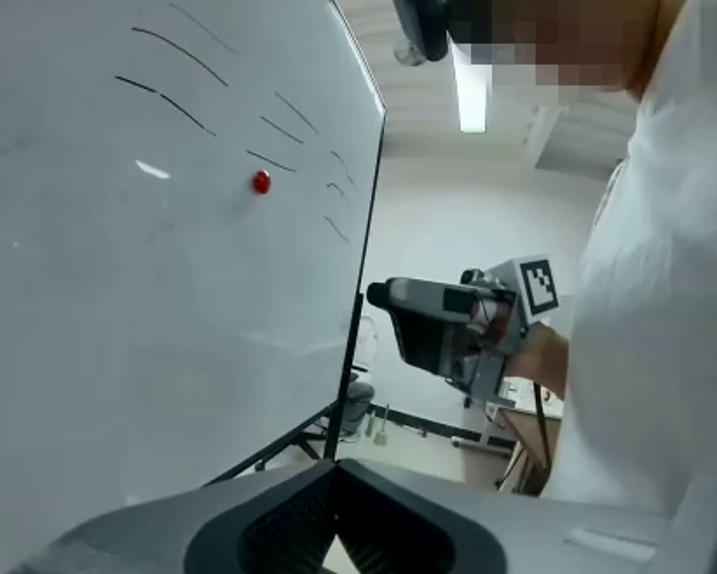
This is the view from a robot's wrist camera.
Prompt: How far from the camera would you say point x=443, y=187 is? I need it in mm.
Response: 2434 mm

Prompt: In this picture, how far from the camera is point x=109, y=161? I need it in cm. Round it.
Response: 16 cm

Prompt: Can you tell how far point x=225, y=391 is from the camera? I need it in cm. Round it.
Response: 33 cm

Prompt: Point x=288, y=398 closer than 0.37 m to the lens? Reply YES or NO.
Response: NO

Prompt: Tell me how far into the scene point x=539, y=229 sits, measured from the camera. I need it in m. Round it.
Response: 2.17 m

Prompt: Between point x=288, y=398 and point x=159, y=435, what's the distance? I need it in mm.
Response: 291 mm

